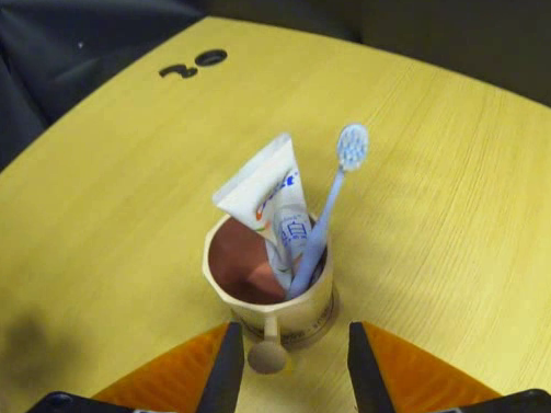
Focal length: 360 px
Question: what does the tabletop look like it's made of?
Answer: it looks like light-coloured wood or a wood-look laminate.

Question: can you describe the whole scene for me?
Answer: a pale cup with a reddish-brown inside sits on a yellowish wooden table, holding a light blue toothbrush and a white tube. black and orange gripper fingers reach in from the bottom edge, on either side of the cup's handle. the area beyond the table is dark, and there are a couple of small black marks or openings near the table's far edge.

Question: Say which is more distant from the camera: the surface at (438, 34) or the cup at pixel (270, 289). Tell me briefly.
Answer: The surface at (438, 34) is the more distant one.

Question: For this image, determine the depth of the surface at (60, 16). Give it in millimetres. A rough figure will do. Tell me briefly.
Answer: It's 573 mm away.

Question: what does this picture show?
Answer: a robot gripper with black and orange fingers is at a cup that holds a toothbrush and a white tube on a light wooden table.

